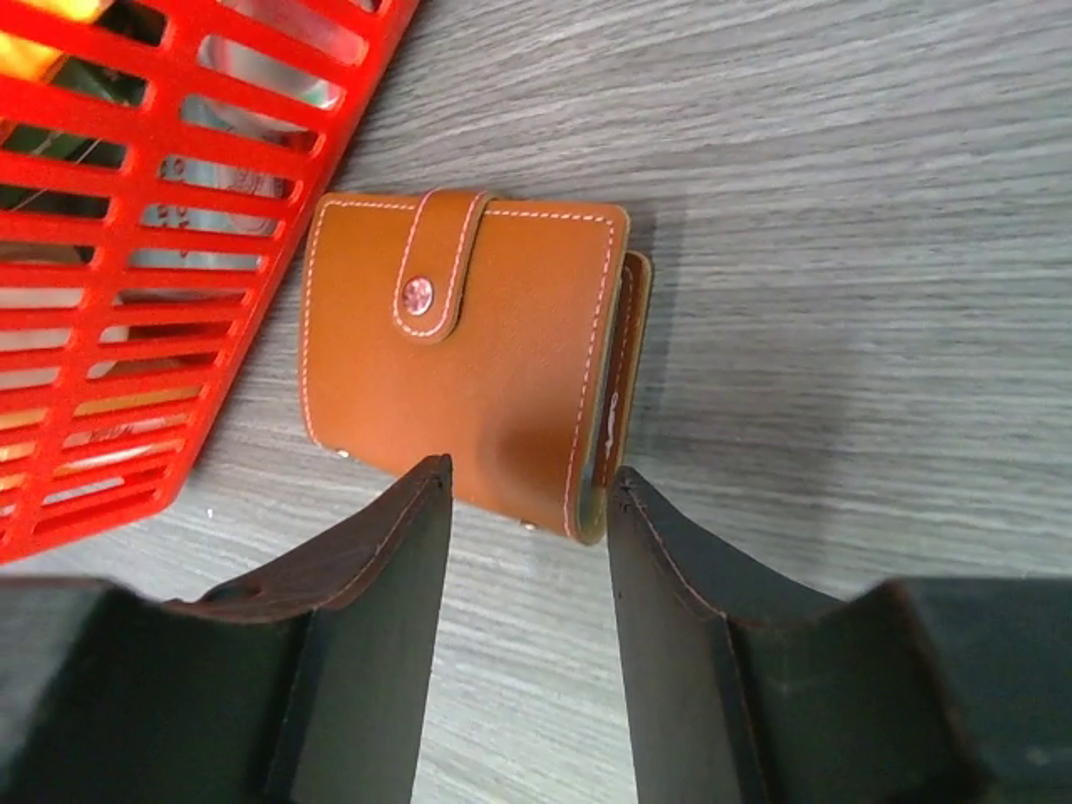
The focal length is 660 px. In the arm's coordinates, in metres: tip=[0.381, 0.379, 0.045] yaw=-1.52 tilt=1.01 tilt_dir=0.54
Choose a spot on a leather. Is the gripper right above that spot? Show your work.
Leather: pixel (486, 381)
Going straight down, the gripper lands at: (541, 477)
Error right in the image: about -0.016 m
Error up in the image: about 0.022 m
Image right, in the arm's axes = (cos(yaw), sin(yaw)) = (cos(-1.52), sin(-1.52)) = (0.051, -0.999)
Image up, in the arm's axes = (-sin(yaw), cos(yaw)) = (0.999, 0.051)
Move = error right * image right + error up * image up = -0.016 * (0.051, -0.999) + 0.022 * (0.999, 0.051) = (0.021, 0.017) m
Goal = tip + move = (0.381, 0.379) + (0.021, 0.017) = (0.402, 0.396) m
Distance to move = sqrt(0.021^2 + 0.017^2) = 0.027 m
Lined up (within 0.02 m)? 0.027 >= 0.02, so no
